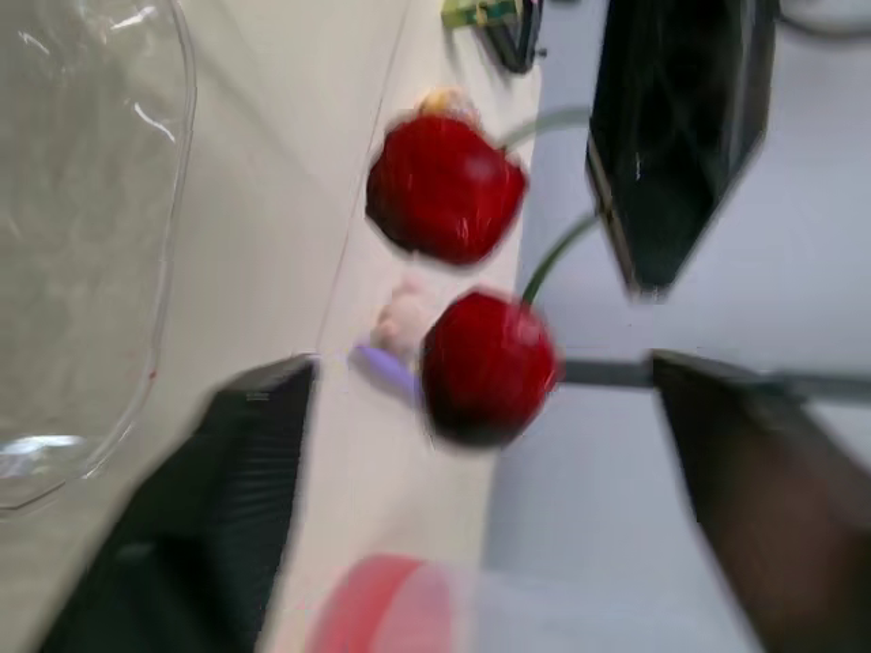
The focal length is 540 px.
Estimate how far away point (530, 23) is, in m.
0.627
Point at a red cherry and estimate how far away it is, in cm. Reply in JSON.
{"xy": [491, 367], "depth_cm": 8.4}
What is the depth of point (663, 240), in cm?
8.6
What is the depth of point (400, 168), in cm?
9.1
